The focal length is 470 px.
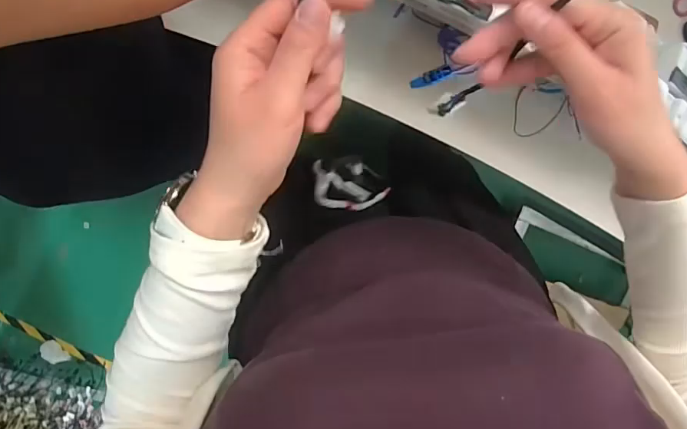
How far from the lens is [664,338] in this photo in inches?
11.33

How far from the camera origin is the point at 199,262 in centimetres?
26.5

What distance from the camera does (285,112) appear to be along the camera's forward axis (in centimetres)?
22.3

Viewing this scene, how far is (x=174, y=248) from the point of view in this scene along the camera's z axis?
0.26 metres

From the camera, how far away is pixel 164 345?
0.943 ft

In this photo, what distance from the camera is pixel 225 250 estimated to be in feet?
0.89

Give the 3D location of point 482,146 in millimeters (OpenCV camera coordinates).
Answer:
(146, -75, 483)

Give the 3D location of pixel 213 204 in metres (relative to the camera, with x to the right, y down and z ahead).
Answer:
(-0.070, -0.006, 0.248)

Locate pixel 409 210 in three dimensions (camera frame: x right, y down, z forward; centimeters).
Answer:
(7.9, -0.6, 56.7)

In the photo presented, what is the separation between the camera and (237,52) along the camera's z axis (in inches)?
8.95

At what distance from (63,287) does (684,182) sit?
1.74 meters

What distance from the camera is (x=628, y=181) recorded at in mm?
242

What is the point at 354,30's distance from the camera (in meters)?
0.45
